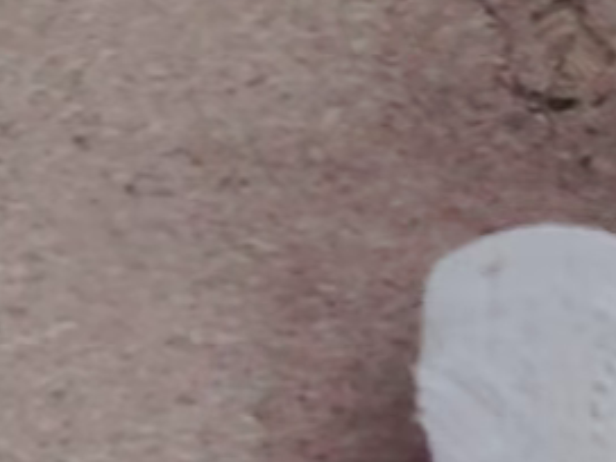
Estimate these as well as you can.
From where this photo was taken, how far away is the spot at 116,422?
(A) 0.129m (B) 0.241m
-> A
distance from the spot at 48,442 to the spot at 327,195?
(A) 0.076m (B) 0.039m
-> B
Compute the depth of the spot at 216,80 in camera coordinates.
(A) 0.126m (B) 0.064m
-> A
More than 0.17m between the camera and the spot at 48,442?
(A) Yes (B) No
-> B
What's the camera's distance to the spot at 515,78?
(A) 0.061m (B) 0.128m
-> B
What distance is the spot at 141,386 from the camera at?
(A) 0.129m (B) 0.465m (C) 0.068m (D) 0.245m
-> A
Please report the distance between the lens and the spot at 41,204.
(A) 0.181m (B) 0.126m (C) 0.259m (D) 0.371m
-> B
